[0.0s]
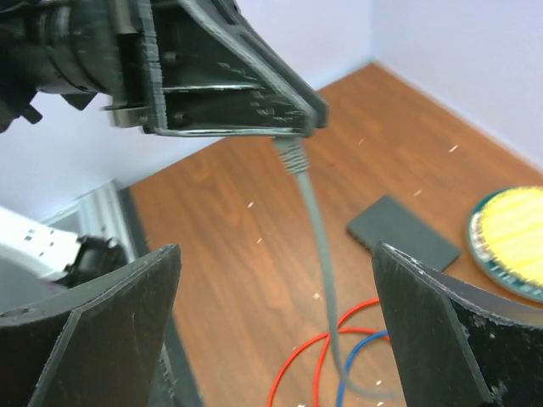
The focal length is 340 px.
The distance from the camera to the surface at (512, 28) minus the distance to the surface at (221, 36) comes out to 0.383 meters.
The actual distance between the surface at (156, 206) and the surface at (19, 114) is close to 0.517 meters.
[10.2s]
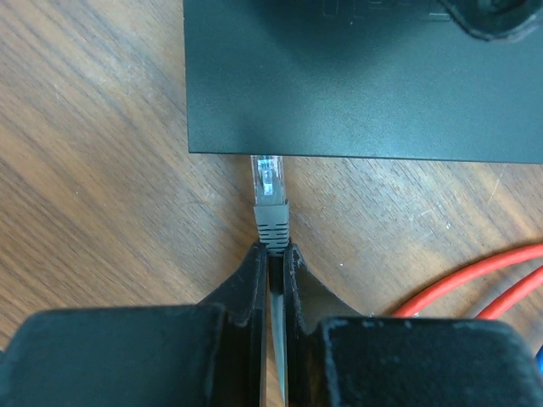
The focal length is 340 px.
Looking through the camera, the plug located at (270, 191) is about 0.129 meters away.
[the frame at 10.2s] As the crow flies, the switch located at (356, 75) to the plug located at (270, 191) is 0.051 meters.
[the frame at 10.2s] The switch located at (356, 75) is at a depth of 0.109 meters.
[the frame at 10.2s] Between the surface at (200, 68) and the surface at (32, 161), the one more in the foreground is the surface at (200, 68).
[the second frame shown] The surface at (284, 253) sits 0.126 meters from the camera.
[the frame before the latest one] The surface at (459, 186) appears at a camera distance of 0.615 meters.
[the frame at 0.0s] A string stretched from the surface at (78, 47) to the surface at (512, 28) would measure 0.641 meters.
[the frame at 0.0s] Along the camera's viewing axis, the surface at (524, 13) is 0.513 meters out.
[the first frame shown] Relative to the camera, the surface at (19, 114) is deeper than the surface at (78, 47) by 0.043 meters.
